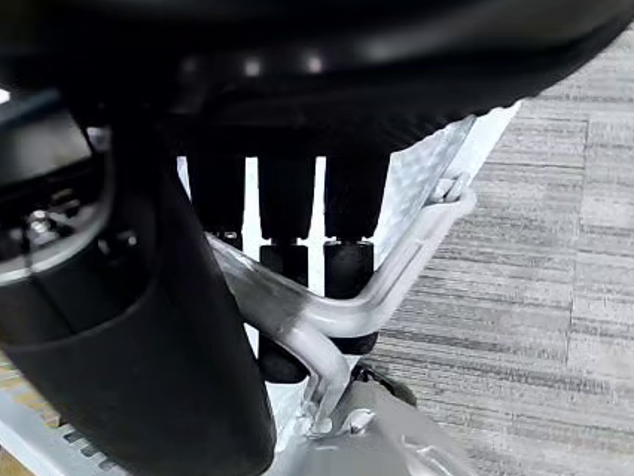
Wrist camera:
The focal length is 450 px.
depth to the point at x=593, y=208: 62.9 centimetres
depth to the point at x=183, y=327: 6.1 centimetres
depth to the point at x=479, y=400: 58.0 centimetres
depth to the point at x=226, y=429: 7.3 centimetres
